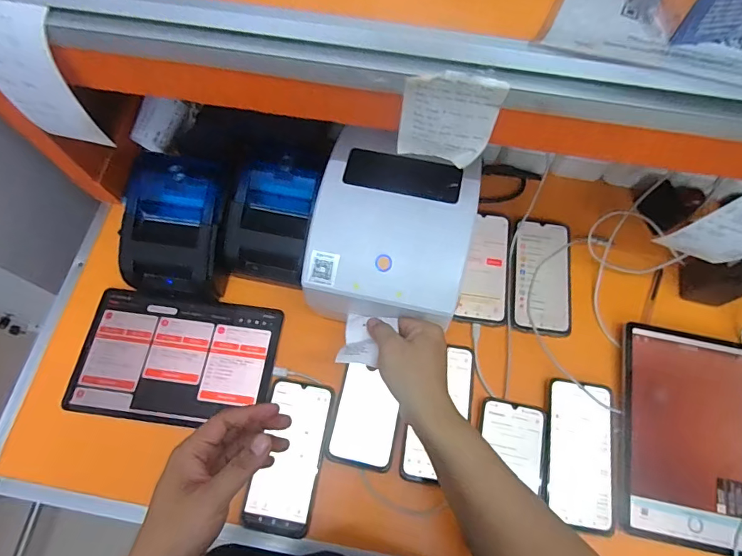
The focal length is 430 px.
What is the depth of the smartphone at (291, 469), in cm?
53.0
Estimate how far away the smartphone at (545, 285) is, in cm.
61.7
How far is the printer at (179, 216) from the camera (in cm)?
58.7
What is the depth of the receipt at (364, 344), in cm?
48.0
